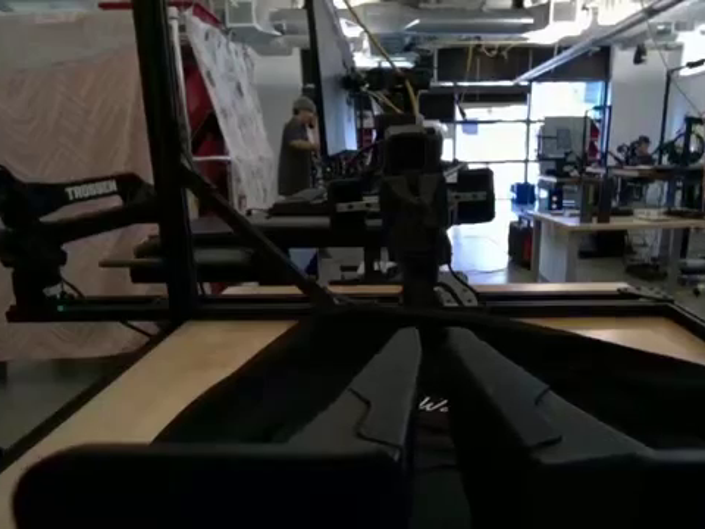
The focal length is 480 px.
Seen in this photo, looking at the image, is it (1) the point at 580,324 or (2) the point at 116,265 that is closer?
(1) the point at 580,324

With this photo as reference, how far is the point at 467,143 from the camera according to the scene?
4.831 m

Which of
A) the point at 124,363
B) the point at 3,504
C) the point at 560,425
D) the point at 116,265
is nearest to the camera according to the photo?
the point at 560,425

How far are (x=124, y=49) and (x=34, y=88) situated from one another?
0.451 m

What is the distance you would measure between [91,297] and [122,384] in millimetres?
314

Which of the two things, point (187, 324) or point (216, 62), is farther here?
point (216, 62)

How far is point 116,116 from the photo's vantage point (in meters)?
2.155

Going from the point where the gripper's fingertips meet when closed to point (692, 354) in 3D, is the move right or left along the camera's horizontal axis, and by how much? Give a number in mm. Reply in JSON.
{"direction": "right", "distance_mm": 400}

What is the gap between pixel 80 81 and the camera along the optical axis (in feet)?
7.092

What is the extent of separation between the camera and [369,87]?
1.226 metres

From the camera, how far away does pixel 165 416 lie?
0.479m

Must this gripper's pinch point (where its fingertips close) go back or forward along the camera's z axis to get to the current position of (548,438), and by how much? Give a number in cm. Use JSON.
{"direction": "back", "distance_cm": 5.0}

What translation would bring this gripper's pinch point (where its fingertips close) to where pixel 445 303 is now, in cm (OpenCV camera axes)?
(12.6, 4.1, 61.4)

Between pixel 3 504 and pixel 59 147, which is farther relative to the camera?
pixel 59 147

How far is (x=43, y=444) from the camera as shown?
438 millimetres

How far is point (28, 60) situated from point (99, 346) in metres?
1.327

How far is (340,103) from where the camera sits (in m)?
1.134

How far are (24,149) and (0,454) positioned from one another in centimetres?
223.2

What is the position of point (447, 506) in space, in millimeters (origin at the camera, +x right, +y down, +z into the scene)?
(65, 165, 319)

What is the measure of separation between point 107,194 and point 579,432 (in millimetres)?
892

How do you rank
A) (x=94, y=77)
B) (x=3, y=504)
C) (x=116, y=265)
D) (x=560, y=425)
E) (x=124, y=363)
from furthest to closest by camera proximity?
(x=94, y=77) → (x=116, y=265) → (x=124, y=363) → (x=3, y=504) → (x=560, y=425)

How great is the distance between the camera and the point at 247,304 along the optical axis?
29.77 inches

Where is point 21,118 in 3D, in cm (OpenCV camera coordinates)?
(-146.5, -64.8, 220.4)

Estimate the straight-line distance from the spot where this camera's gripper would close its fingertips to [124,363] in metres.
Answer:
0.579

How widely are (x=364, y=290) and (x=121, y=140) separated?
1.799m

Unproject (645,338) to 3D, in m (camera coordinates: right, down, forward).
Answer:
(0.390, 0.099, 0.604)

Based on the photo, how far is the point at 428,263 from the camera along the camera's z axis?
687 millimetres
